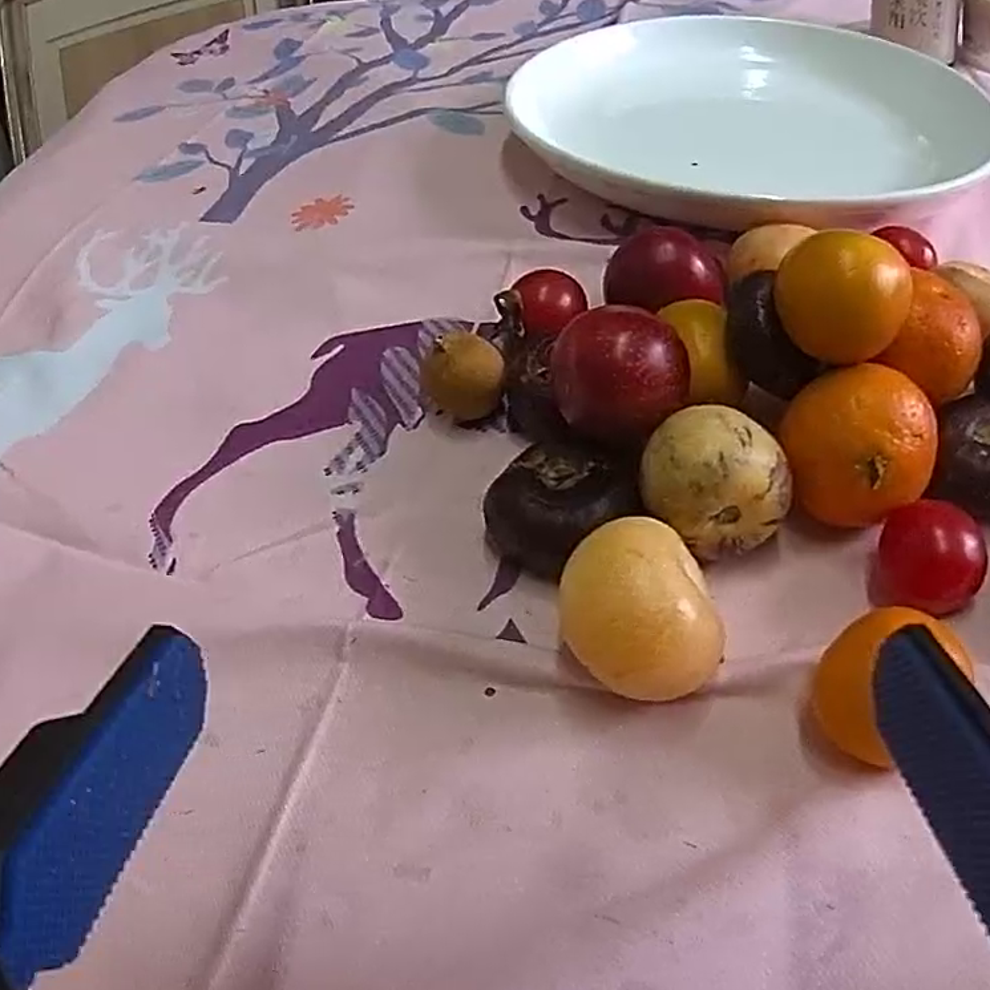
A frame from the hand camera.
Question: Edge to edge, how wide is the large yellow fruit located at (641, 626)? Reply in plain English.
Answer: Probably around 34 millimeters.

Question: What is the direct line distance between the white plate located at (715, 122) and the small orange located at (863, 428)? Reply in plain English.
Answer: Estimated: 267 millimeters.

